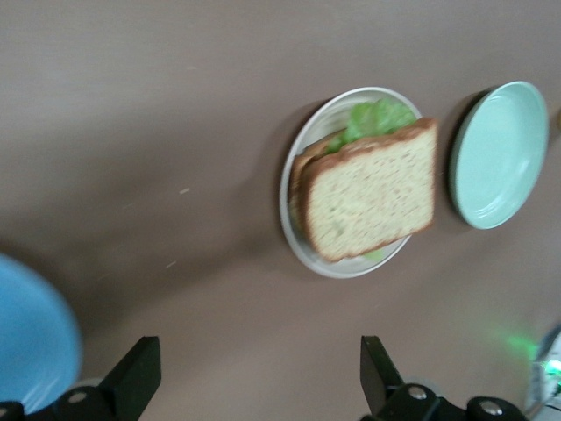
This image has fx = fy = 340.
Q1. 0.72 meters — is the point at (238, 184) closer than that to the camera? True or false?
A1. True.

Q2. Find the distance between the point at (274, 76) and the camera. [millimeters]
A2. 310 millimeters.

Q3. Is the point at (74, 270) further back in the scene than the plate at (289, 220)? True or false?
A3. False.

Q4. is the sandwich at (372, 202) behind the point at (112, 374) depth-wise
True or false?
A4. True.

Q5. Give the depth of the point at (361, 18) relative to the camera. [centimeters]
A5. 33.9 centimeters.

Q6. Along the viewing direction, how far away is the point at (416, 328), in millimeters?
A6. 519 millimeters.

